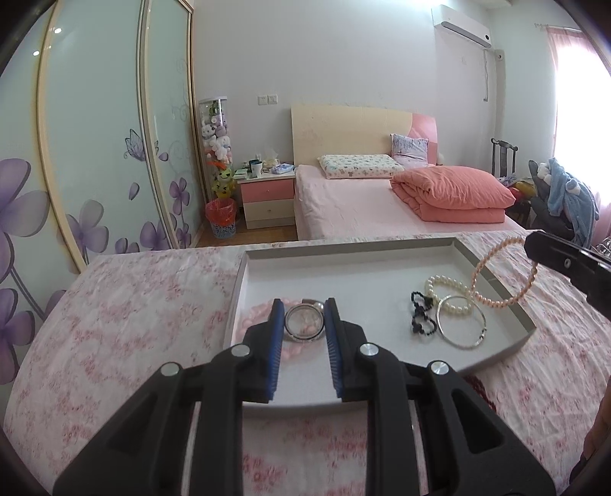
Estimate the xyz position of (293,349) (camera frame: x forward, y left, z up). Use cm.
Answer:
(20.4, 1.1, -9.3)

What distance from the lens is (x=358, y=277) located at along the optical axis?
0.30 metres

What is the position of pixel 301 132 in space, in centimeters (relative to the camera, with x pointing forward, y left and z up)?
(188.6, 3.1, 102.5)

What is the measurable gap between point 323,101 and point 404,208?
129.9 centimetres

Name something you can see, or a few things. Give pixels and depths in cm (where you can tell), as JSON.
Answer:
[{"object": "silver bangle", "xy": [464, 342]}, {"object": "silver ring", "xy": [304, 323]}, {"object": "nightstand", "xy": [267, 198], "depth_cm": 188.2}, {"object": "pink bead bracelet", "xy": [257, 312]}, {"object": "grey tray", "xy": [528, 324]}, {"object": "bed", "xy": [382, 198], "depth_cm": 137.4}]

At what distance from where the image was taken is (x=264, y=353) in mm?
79

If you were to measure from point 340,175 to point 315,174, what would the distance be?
0.732ft

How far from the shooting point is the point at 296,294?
10.97 inches

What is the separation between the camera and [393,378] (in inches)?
2.43

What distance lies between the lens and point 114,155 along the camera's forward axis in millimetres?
788

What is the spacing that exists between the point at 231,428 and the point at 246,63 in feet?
7.56

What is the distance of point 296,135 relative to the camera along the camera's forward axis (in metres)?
1.90

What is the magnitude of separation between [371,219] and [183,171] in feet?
4.78

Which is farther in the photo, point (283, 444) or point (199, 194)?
point (199, 194)

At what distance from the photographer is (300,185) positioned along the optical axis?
5.491ft

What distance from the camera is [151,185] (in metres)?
1.17

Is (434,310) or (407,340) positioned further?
(434,310)

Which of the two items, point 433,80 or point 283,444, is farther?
point 433,80
